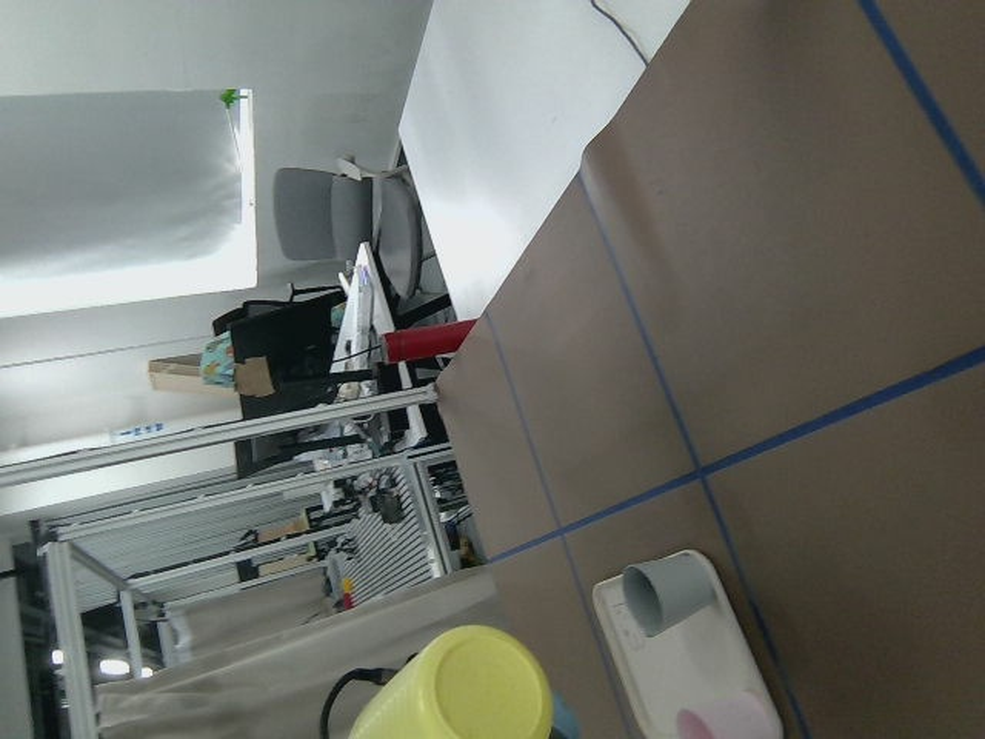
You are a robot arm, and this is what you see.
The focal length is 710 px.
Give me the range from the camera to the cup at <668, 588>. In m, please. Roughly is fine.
That's 0.76 meters.
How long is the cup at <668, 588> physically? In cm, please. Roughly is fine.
Approximately 10 centimeters.
